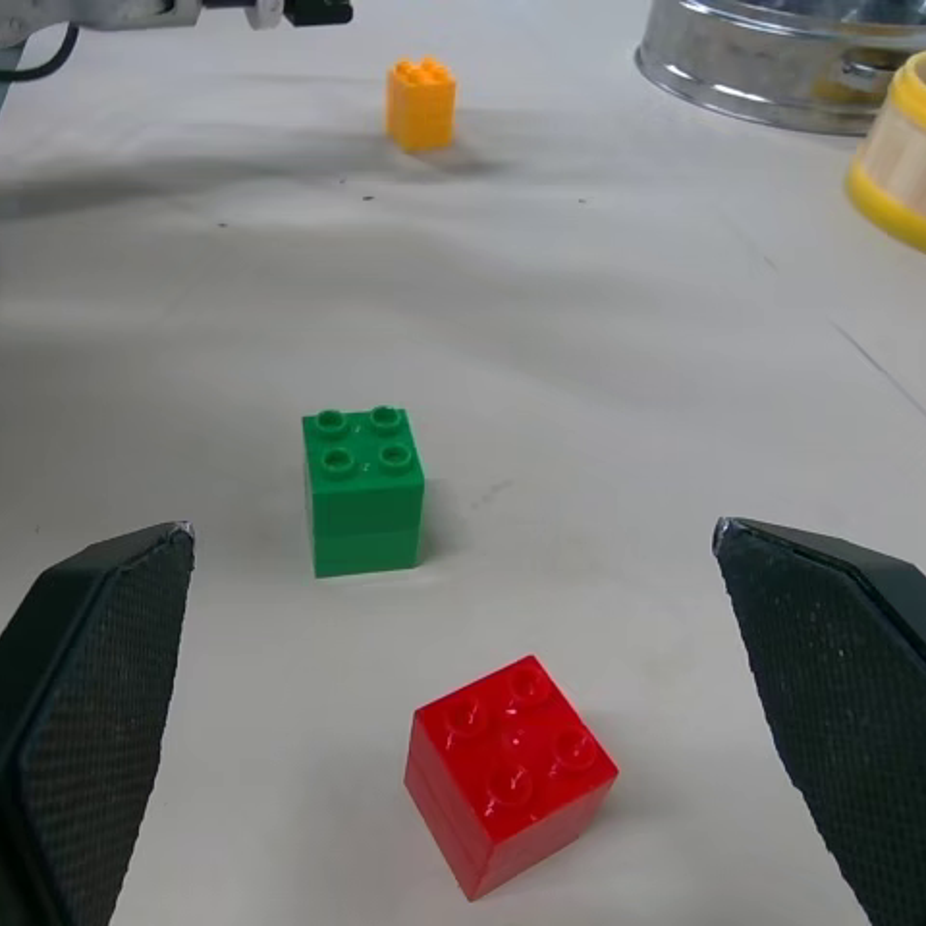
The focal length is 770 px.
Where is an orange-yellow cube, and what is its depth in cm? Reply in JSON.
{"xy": [419, 103], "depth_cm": 41.1}
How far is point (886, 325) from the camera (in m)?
0.332
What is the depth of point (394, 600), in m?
0.211
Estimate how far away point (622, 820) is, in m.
0.164
